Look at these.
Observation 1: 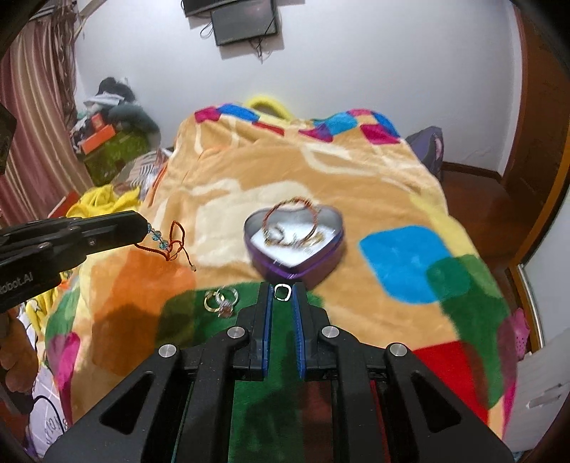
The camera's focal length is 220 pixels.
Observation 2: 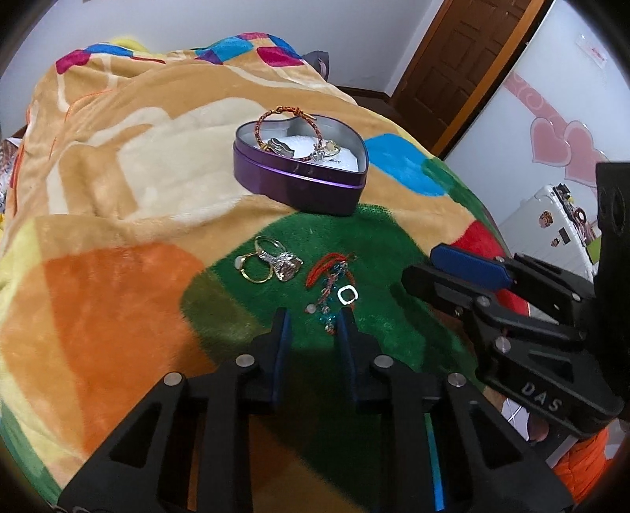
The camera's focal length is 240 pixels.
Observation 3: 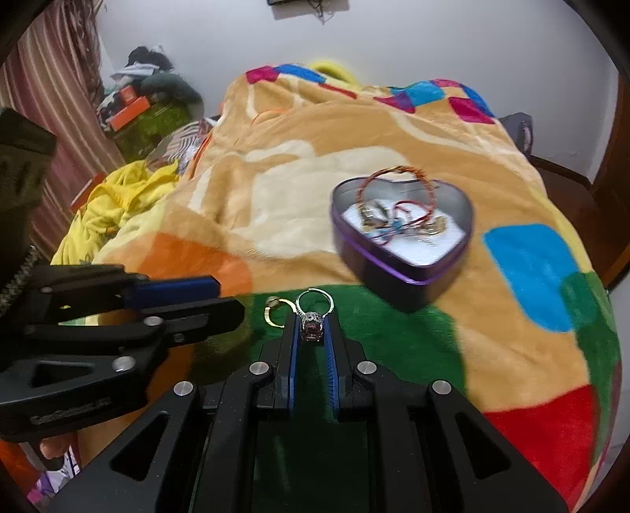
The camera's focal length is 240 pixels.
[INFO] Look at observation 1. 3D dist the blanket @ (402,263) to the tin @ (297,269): 11 cm
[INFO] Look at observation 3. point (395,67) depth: 94 cm
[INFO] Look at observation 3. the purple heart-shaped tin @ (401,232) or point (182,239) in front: the purple heart-shaped tin @ (401,232)
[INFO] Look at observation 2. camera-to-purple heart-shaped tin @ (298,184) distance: 15 cm
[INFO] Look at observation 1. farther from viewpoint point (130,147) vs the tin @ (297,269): point (130,147)
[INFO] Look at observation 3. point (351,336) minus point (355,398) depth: 6 cm
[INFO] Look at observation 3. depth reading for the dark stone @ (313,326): 13 cm
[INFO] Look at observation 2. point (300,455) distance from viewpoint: 8 cm
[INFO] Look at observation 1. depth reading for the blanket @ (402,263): 19 cm
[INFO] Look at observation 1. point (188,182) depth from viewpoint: 37 cm
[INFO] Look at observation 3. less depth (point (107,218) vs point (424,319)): point (424,319)
